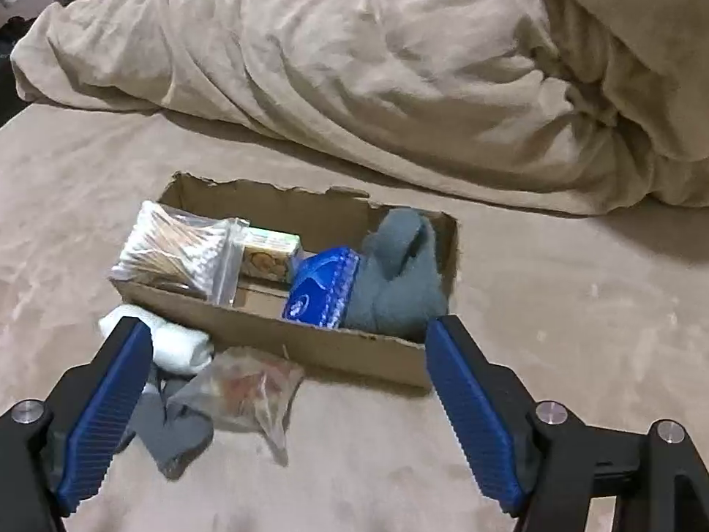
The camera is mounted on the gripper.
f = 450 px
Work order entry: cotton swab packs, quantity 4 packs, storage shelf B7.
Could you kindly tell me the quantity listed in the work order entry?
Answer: 4 packs
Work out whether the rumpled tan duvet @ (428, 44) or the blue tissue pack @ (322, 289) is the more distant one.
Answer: The rumpled tan duvet
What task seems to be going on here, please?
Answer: Sorting small items into a box
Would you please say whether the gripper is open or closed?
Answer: It is open.
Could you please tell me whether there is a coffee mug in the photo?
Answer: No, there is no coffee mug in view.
